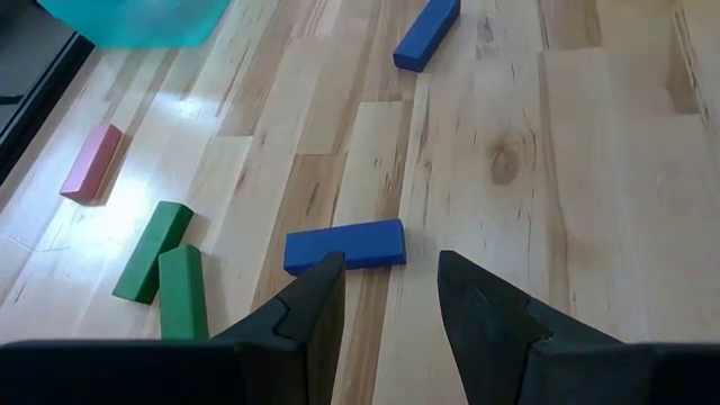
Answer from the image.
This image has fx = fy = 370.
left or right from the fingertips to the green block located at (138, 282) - Left
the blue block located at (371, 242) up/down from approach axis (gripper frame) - Down: 40 millimetres
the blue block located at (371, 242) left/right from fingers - Left: 5 millimetres
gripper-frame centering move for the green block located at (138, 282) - Left: 164 millimetres, down: 79 millimetres
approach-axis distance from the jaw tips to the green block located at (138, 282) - 118 millimetres
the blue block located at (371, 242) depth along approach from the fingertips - 102 millimetres
